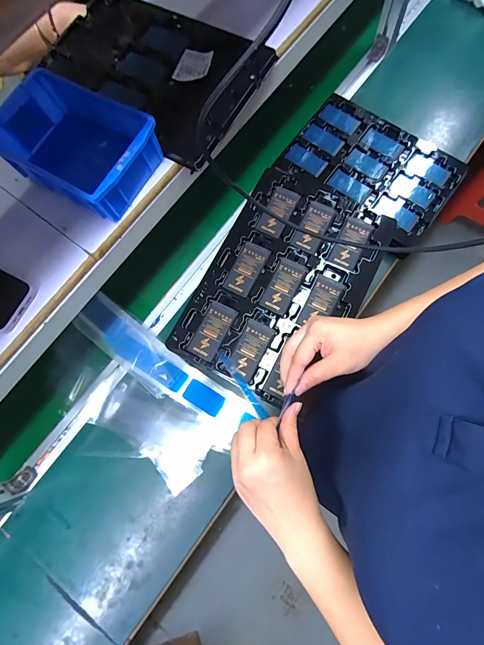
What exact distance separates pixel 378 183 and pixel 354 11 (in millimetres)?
432

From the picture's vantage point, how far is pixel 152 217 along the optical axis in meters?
0.514

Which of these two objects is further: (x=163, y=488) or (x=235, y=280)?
(x=163, y=488)

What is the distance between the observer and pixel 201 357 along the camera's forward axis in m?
0.454

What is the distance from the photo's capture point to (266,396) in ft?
1.424

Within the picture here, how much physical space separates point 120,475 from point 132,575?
158 millimetres

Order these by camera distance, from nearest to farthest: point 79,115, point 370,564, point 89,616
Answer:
point 370,564, point 79,115, point 89,616

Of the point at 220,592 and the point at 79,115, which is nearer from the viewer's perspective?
the point at 79,115

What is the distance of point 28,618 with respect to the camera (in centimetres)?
52.8

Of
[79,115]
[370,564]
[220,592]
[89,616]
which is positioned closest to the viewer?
[370,564]

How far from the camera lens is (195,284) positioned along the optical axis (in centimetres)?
65.4

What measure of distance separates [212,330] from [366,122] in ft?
1.807

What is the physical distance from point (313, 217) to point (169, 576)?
24.73 inches

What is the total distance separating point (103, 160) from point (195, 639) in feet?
4.599

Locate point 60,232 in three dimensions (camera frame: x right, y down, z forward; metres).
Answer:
(-0.243, -0.121, 0.441)

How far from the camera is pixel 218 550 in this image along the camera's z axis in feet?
3.774

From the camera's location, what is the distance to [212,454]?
0.573 meters

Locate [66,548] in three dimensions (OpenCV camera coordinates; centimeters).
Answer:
(-29.7, 38.5, 55.1)

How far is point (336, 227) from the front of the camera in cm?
48.2

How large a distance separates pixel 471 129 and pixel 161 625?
166.4 centimetres

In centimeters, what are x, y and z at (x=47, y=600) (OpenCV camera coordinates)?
(-31.8, 45.8, 53.1)

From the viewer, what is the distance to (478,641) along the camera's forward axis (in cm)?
14.3
